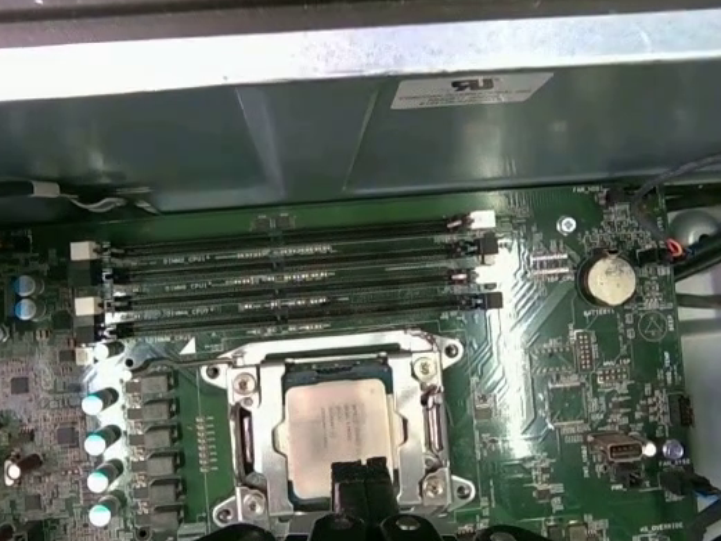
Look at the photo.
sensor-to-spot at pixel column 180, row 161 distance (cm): 15.7
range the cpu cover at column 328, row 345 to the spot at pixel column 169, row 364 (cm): 6.2
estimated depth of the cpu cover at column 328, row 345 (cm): 21.5
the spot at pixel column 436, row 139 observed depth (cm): 14.8
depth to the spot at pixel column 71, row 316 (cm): 20.7
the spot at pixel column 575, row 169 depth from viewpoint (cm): 20.2
